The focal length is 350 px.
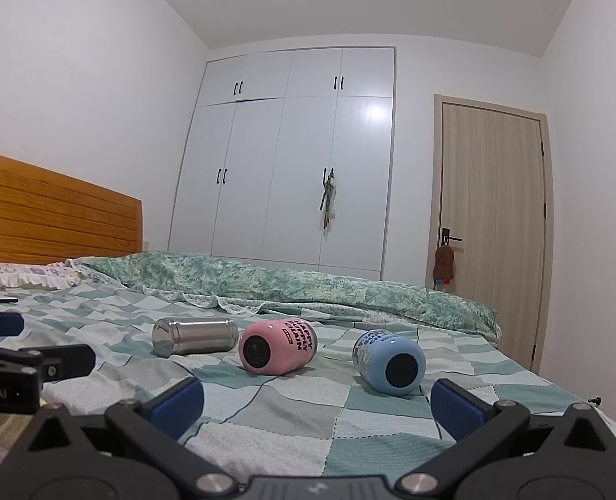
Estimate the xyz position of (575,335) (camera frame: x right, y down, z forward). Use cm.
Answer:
(162.8, 46.0, 161.4)

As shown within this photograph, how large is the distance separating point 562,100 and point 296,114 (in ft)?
6.824

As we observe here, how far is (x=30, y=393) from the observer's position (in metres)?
0.099

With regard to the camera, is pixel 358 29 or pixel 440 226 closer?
pixel 440 226

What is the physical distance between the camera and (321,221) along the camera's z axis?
2484 millimetres

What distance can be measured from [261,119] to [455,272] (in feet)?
6.238

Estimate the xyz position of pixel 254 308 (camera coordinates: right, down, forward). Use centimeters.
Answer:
(-18.2, 19.7, 117.0)

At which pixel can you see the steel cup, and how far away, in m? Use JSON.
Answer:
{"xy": [193, 336], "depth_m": 0.523}

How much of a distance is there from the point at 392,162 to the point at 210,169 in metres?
1.444

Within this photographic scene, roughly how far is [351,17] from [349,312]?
8.391 feet

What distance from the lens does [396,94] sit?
247.4cm

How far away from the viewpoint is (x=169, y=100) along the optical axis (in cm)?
257.5

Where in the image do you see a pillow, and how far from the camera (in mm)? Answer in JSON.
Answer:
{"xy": [22, 276], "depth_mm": 993}

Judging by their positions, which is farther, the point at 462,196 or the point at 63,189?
the point at 462,196

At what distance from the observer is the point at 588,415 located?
62mm

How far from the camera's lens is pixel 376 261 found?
235.8cm

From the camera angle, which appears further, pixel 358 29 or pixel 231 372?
pixel 358 29

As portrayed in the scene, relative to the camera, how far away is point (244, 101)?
2780mm

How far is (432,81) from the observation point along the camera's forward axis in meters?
2.418
